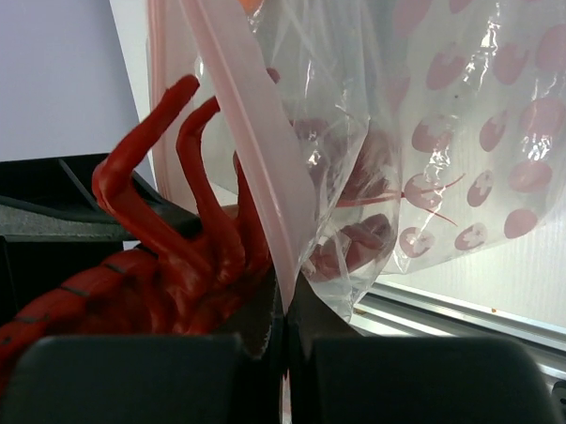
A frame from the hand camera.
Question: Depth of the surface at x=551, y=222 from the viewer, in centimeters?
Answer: Roughly 29.8cm.

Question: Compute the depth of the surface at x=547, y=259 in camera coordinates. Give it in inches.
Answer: Roughly 12.1in.

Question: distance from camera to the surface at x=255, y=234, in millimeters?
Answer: Roughly 131mm.

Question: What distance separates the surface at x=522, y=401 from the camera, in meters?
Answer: Roughly 0.030m.

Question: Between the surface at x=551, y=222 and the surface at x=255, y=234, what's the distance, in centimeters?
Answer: Roughly 28.6cm.

